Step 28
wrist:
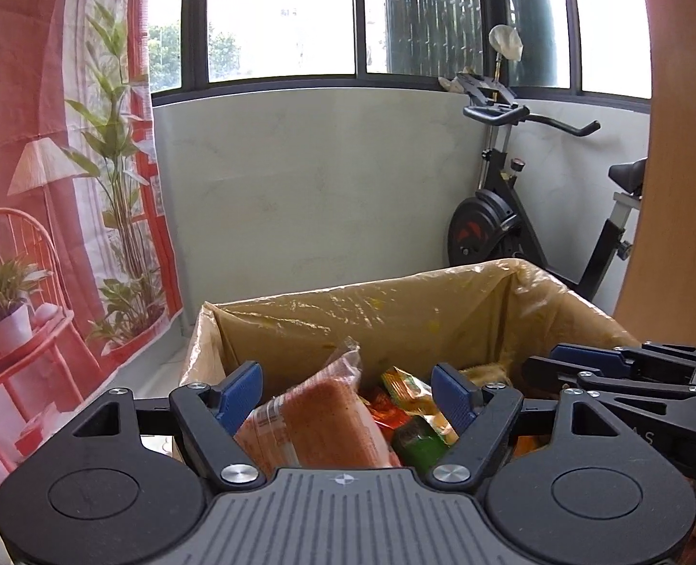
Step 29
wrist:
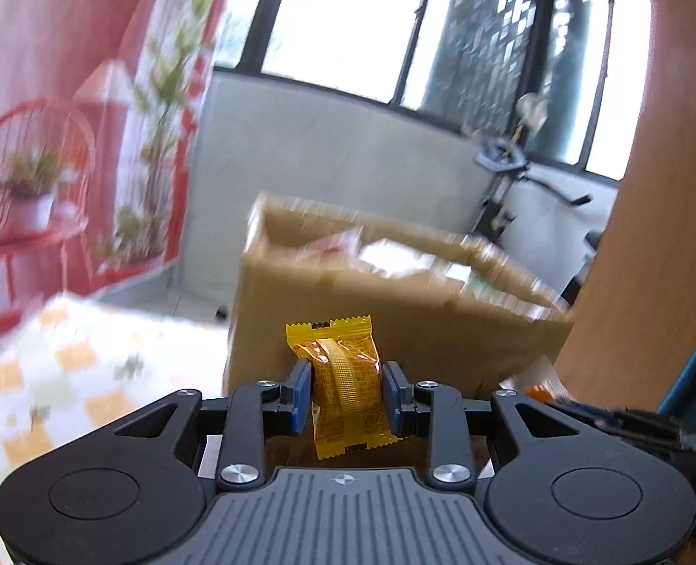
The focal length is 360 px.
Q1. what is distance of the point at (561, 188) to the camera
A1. about 138.6 centimetres

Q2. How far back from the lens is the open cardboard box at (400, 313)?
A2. about 23.5 centimetres

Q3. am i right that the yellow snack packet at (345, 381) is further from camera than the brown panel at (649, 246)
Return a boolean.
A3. false

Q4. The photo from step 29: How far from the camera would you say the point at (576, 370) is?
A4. about 63.3 centimetres

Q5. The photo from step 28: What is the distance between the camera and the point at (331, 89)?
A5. about 137.8 centimetres

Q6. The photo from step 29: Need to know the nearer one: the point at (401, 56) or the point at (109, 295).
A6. the point at (109, 295)

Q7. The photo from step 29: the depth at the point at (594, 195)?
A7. about 118.8 centimetres

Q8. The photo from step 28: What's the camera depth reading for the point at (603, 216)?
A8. about 105.9 centimetres

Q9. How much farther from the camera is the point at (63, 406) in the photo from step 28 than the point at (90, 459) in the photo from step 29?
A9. 67.5 centimetres

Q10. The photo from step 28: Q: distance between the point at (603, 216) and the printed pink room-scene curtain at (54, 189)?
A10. about 175.8 centimetres

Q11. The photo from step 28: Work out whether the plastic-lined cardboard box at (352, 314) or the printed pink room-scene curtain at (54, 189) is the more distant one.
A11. the printed pink room-scene curtain

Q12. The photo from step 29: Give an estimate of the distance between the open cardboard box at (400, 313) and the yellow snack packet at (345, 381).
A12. about 10.6 centimetres

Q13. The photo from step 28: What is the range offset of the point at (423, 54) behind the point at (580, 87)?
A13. about 39.7 centimetres

